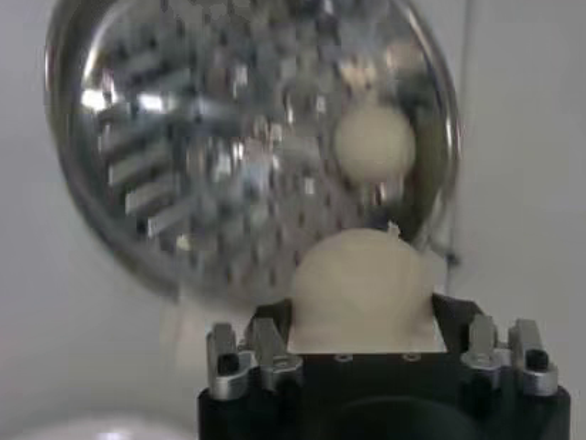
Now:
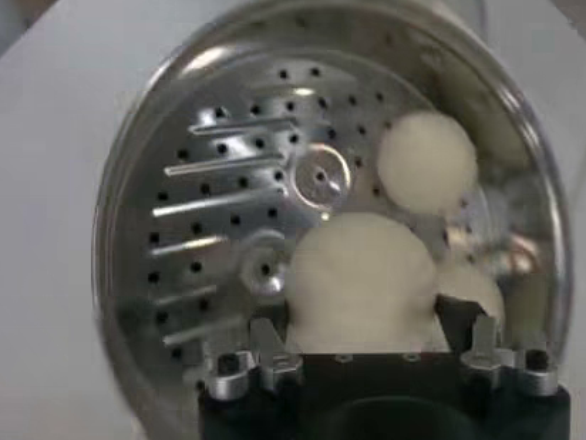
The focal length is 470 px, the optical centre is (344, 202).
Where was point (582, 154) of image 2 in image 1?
[463, 3]
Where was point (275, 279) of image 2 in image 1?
[219, 161]
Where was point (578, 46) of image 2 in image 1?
out of view
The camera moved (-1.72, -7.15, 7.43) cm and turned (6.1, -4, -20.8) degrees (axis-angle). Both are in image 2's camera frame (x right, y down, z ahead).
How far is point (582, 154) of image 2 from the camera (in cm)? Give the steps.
Same point in image 1: (463, 3)
Lens distortion: small
With the camera's turn undone = (463, 3) rotated by (-6.1, 4, 20.8) degrees = (547, 114)
Disparity in y = 114 - 154 = -40 px
Pixels from centre = 114 - 202 = -88 px
Depth = (focal length · move down - pixels from centre · move ahead) / disparity = (470 · (-7.15) - (-88) · 7.43) / (-40) = (-3360.5 - (-653.84)) / (-40) = -2706.66 / (-40) = 67.7 cm
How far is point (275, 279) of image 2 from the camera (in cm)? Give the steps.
Same point in image 1: (219, 161)
Lens distortion: small
With the camera's turn undone = (219, 161) rotated by (-6.1, 4, 20.8) degrees = (267, 175)
Disparity in y = 175 - 279 = -104 px
Pixels from centre = 175 - 202 = -27 px
Depth = (focal length · move down - pixels from centre · move ahead) / disparity = (470 · (-7.15) - (-27) · 7.43) / (-104) = (-3360.5 - (-200.61)) / (-104) = -3159.89 / (-104) = 30.4 cm
